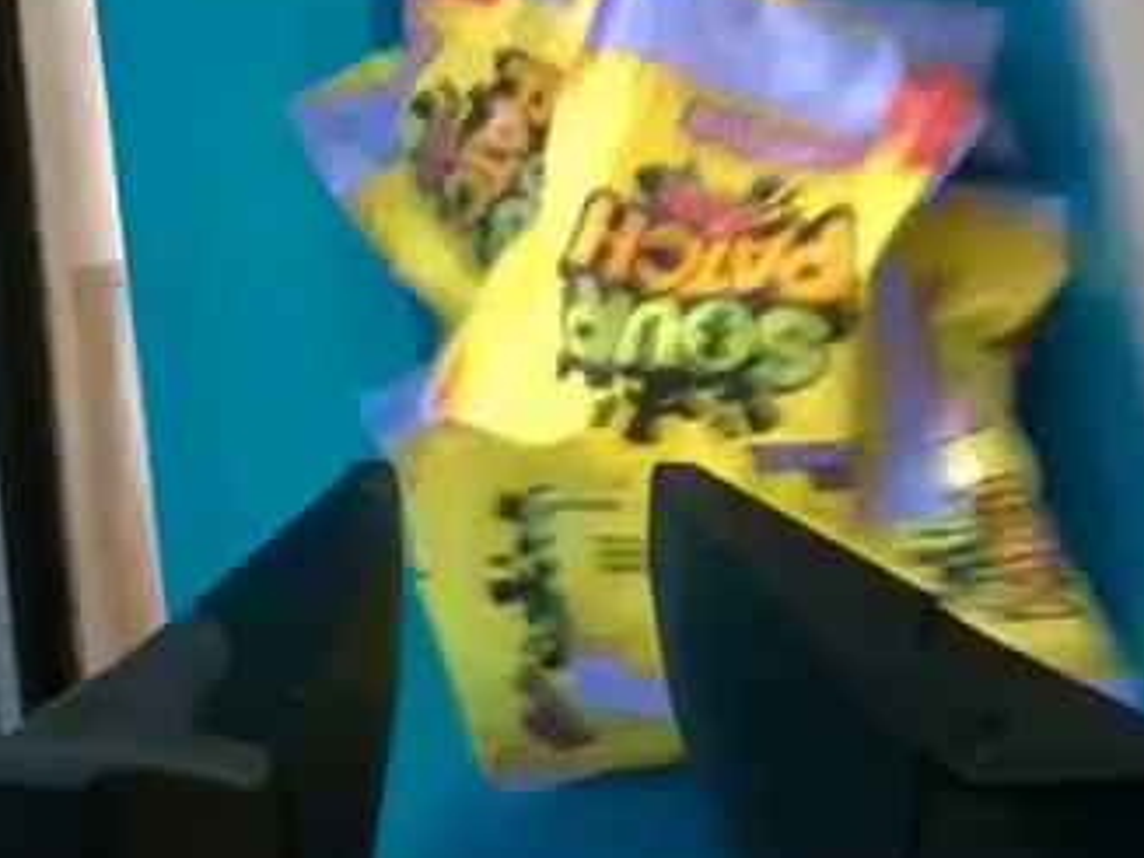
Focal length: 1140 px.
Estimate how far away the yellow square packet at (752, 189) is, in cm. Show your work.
True span ≈ 6.4 cm
Endpoints: (635, 451), (831, 13)
Span in pixels = √((831 - 635)² + (451 - 13)²) = 480 px
Depth = focal length · true span / span in pixels = 1140 · 6.4 / 480 = 15.2 cm
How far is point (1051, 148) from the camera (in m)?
0.136
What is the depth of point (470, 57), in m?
0.183
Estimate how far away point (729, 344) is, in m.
0.140
